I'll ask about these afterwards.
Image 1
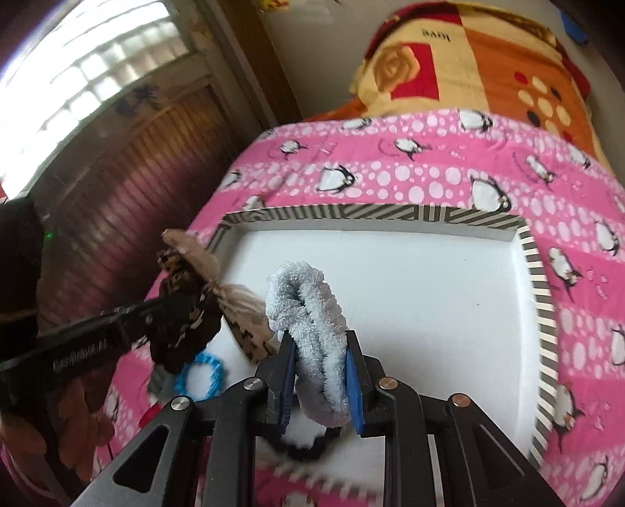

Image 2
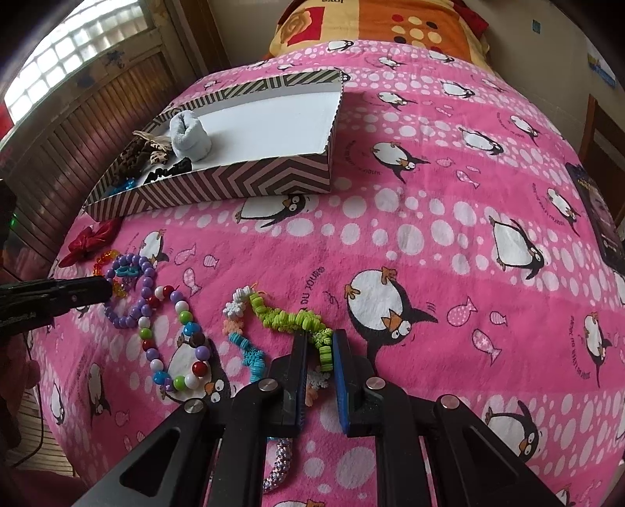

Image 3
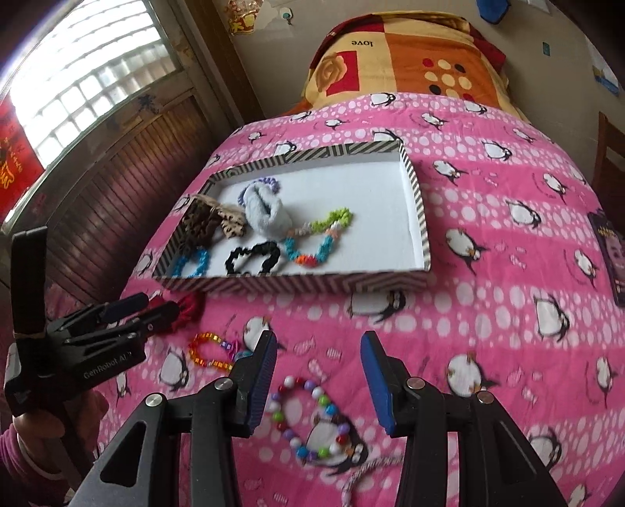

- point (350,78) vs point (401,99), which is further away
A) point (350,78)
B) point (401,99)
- A) point (350,78)
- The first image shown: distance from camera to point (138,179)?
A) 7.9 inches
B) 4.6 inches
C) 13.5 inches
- C) 13.5 inches
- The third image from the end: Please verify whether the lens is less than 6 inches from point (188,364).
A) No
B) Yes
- A) No
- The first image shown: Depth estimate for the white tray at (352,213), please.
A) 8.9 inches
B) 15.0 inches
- A) 8.9 inches
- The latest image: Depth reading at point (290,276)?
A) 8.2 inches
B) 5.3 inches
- A) 8.2 inches
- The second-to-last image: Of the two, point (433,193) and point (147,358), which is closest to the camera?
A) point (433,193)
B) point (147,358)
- B) point (147,358)
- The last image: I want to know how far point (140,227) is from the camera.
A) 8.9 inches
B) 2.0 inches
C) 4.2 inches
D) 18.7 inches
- D) 18.7 inches
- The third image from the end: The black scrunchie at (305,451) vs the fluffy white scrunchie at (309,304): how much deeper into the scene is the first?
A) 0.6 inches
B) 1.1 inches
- B) 1.1 inches
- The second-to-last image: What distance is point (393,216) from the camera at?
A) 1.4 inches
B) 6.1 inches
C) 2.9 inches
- B) 6.1 inches
